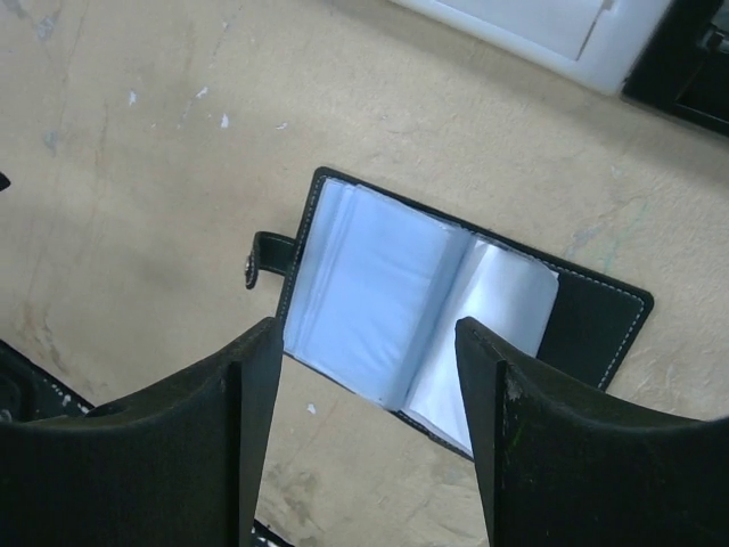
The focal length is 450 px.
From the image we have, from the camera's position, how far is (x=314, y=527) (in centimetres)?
26.8

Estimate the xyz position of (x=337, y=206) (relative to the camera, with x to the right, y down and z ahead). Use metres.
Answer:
(-0.016, -0.034, 0.211)

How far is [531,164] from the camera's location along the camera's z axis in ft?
0.601

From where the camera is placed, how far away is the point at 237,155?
241 millimetres

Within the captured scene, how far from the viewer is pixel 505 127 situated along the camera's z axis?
185 mm

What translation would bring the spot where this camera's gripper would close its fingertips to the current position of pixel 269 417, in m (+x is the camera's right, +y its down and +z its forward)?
(-0.029, 0.025, -0.019)

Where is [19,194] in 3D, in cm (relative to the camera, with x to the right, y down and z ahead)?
(-25.9, -6.3, 32.5)

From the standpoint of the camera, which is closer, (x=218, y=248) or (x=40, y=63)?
(x=218, y=248)

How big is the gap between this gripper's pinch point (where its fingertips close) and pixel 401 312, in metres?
0.058

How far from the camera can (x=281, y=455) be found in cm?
26.8

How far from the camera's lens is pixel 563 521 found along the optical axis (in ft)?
0.234

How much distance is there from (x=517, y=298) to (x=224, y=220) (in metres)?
0.164

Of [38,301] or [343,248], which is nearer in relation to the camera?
[343,248]

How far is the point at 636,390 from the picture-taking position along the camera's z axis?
0.182 m

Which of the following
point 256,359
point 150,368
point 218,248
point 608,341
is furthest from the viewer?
point 150,368

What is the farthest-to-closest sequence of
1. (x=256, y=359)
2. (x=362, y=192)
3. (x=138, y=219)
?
(x=138, y=219), (x=362, y=192), (x=256, y=359)

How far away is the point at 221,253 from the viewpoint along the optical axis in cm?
25.8

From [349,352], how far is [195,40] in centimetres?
18.6

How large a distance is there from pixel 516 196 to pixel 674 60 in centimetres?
7.3

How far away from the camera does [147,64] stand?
0.255 m

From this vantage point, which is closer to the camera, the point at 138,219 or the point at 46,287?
the point at 138,219

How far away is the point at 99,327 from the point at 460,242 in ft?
0.881

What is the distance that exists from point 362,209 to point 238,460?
0.129 meters

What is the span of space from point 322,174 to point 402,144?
43 millimetres

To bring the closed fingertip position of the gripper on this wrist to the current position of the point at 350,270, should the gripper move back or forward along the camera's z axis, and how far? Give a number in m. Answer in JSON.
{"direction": "forward", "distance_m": 0.064}

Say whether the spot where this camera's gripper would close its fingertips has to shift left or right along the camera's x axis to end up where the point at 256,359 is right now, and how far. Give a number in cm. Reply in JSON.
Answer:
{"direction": "left", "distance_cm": 2.9}

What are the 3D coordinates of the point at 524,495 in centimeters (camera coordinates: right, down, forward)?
(2.9, 4.1, 8.5)
